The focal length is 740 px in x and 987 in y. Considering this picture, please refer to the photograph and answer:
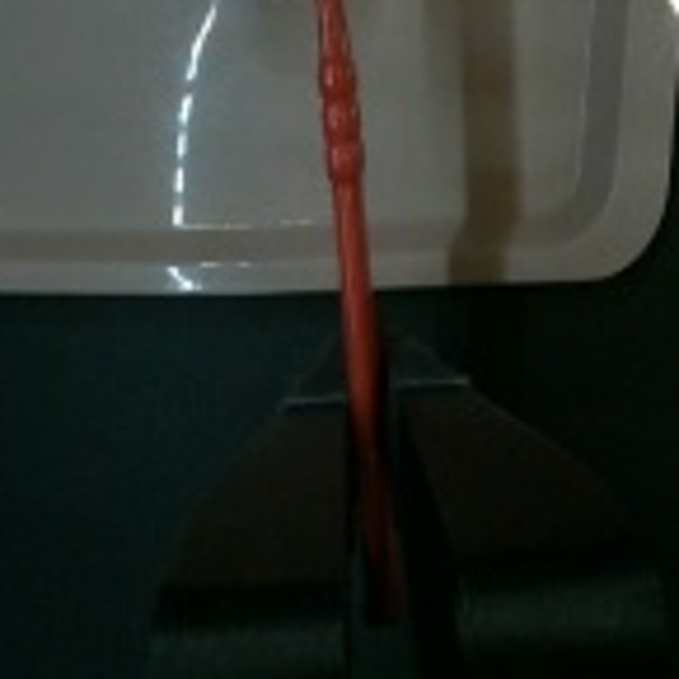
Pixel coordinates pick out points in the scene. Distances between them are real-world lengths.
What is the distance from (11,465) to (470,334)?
130 mm

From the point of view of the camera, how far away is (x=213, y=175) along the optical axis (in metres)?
0.186

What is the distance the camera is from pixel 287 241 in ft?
0.595

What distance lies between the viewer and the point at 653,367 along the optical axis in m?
0.170

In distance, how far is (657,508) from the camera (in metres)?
0.174

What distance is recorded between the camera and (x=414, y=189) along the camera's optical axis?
0.175 metres

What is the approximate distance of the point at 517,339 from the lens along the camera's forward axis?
0.575ft

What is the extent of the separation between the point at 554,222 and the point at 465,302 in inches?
0.99

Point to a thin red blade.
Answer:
(330, 91)

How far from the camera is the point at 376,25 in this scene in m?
0.173

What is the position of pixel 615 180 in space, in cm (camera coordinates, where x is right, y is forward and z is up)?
(6.1, 16.0, 2.6)

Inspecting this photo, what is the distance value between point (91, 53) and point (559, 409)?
0.136 metres

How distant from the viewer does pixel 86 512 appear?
0.671 feet

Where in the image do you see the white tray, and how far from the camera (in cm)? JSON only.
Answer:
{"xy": [21, 213], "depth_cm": 19.5}

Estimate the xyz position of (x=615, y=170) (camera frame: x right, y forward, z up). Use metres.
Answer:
(0.061, 0.159, 0.028)
